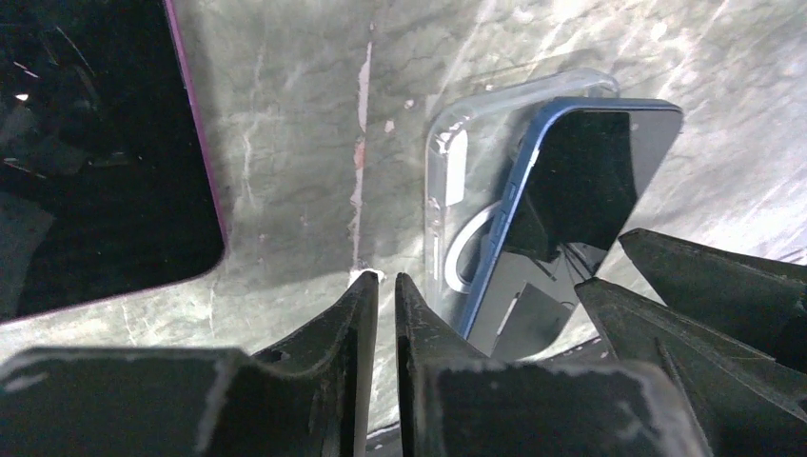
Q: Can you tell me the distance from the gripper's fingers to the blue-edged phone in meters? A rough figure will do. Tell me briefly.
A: roughly 0.09 m
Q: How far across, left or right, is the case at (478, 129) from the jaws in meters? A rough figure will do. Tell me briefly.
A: Estimate: 0.03 m to the right.
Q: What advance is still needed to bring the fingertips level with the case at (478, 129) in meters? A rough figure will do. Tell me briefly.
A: 0.04 m in the pointing direction.
